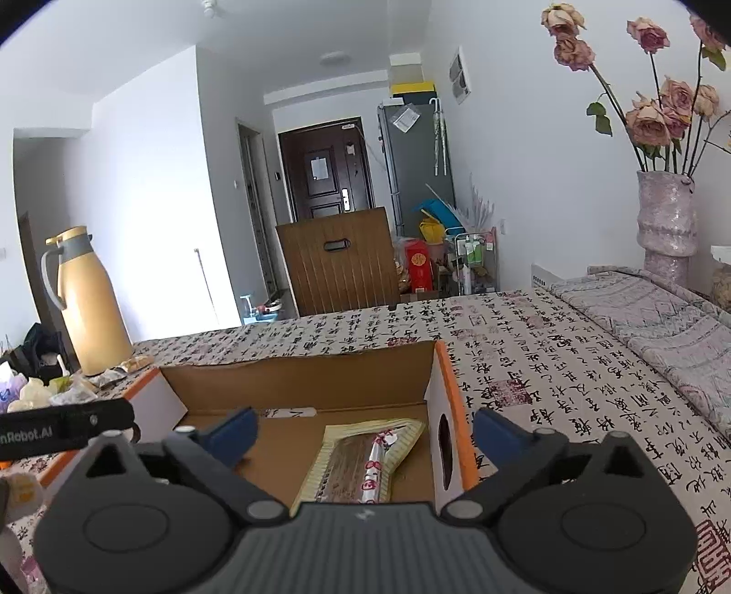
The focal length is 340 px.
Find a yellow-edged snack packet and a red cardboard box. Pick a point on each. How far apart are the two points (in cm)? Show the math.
Yellow-edged snack packet: at (359, 456), depth ≈ 24.8 cm
Red cardboard box: at (417, 250), depth ≈ 179.8 cm
Difference in the image plane ≈ 59.5 cm
Depth difference = 179.8 - 24.8 = 155.0 cm
Straight-line distance = √(difference in the image plane² + depth difference²) = √(59.5² + 155.0²) = 166.0 cm
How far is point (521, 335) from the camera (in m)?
0.436
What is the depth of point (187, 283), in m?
2.624
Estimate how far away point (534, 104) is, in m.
0.966
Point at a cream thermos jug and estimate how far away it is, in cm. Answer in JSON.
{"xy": [85, 298], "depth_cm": 49.8}
